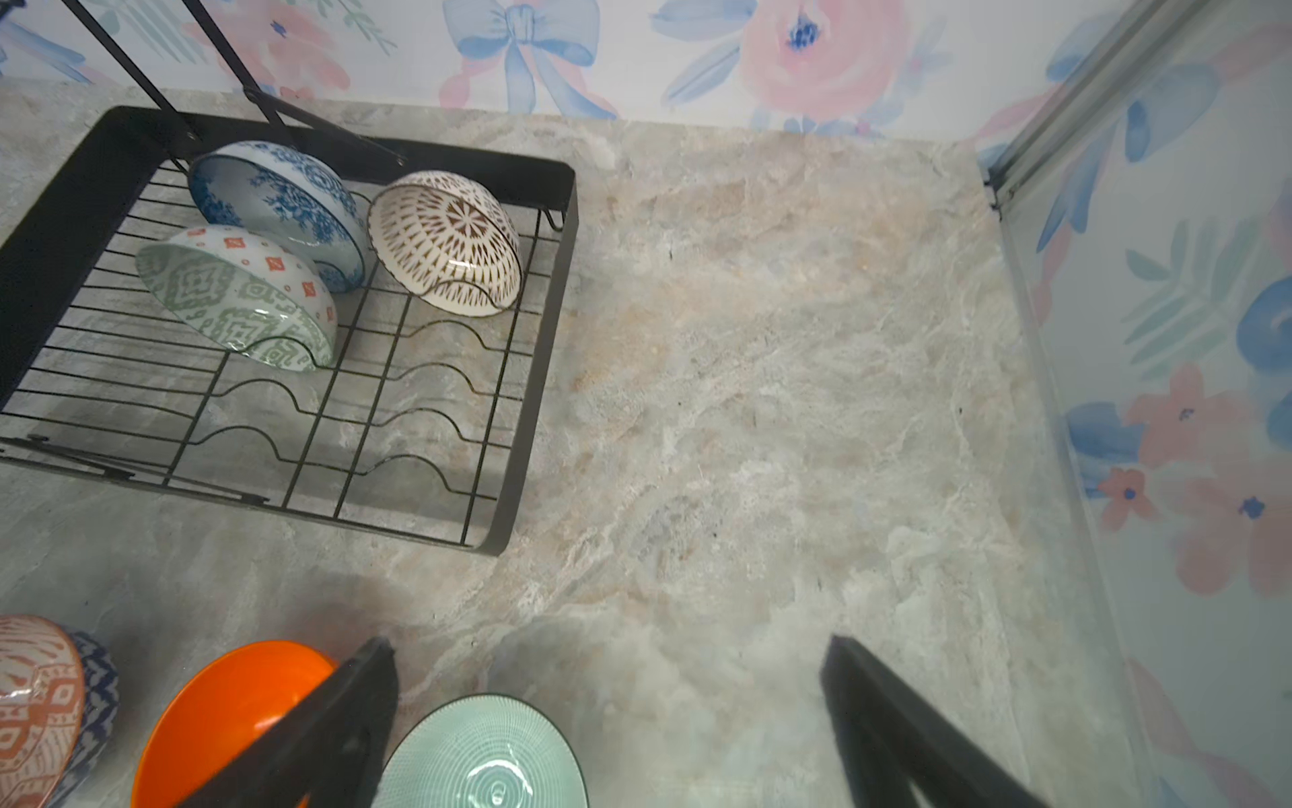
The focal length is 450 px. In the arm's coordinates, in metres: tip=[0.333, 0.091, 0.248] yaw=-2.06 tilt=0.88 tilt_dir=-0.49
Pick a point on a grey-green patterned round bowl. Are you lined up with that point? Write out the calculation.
Grey-green patterned round bowl: pixel (486, 753)
Spot straight below the gripper: (606, 629)
Offset right in the picture ≈ -0.073 m
Offset up in the picture ≈ -0.064 m
Picture right, in the arm's axes = (cos(yaw), sin(yaw)) = (cos(-2.06), sin(-2.06)) = (-0.470, -0.883)
Picture up, in the arm's axes = (-sin(yaw), cos(yaw)) = (0.883, -0.470)
Move = offset right · picture right + offset up · picture up = -0.073 · (-0.470, -0.883) + (-0.064) · (0.883, -0.470) = (-0.022, 0.095) m
Target = tip + move = (0.333, 0.091) + (-0.022, 0.095) = (0.311, 0.186) m
Distance to move = √((-0.022)² + 0.095²) = 0.098 m
Lined up (within 0.02 m)? 0.098 ≥ 0.02, so no
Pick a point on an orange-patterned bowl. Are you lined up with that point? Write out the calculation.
Orange-patterned bowl: pixel (244, 691)
Spot straight below the gripper: (606, 629)
Offset right in the picture ≈ -0.214 m
Offset up in the picture ≈ -0.030 m
Picture right, in the arm's axes = (cos(yaw), sin(yaw)) = (cos(-2.06), sin(-2.06)) = (-0.470, -0.883)
Picture up, in the arm's axes = (-sin(yaw), cos(yaw)) = (0.883, -0.470)
Move = offset right · picture right + offset up · picture up = -0.214 · (-0.470, -0.883) + (-0.030) · (0.883, -0.470) = (0.074, 0.203) m
Target = tip + move = (0.333, 0.091) + (0.074, 0.203) = (0.407, 0.294) m
Distance to move = √(0.074² + 0.203²) = 0.216 m
Lined up (within 0.02 m)? 0.216 ≥ 0.02, so no
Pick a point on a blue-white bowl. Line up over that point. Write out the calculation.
Blue-white bowl: pixel (258, 186)
Spot straight below the gripper: (606, 629)
Offset right in the picture ≈ -0.274 m
Offset up in the picture ≈ 0.299 m
Picture right, in the arm's axes = (cos(yaw), sin(yaw)) = (cos(-2.06), sin(-2.06)) = (-0.470, -0.883)
Picture up, in the arm's axes = (-sin(yaw), cos(yaw)) = (0.883, -0.470)
Move = offset right · picture right + offset up · picture up = -0.274 · (-0.470, -0.883) + 0.299 · (0.883, -0.470) = (0.393, 0.101) m
Target = tip + move = (0.333, 0.091) + (0.393, 0.101) = (0.726, 0.192) m
Distance to move = √(0.393² + 0.101²) = 0.406 m
Lined up already (within 0.02 m)? 0.406 ≥ 0.02, so no
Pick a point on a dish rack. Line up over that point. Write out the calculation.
Dish rack: pixel (387, 444)
Spot straight below the gripper: (606, 629)
Offset right in the picture ≈ -0.170 m
Offset up in the picture ≈ 0.124 m
Picture right, in the arm's axes = (cos(yaw), sin(yaw)) = (cos(-2.06), sin(-2.06)) = (-0.470, -0.883)
Picture up, in the arm's axes = (-sin(yaw), cos(yaw)) = (0.883, -0.470)
Move = offset right · picture right + offset up · picture up = -0.170 · (-0.470, -0.883) + 0.124 · (0.883, -0.470) = (0.189, 0.092) m
Target = tip + move = (0.333, 0.091) + (0.189, 0.092) = (0.522, 0.183) m
Distance to move = √(0.189² + 0.092²) = 0.210 m
Lined up already (within 0.02 m)? 0.210 ≥ 0.02, so no
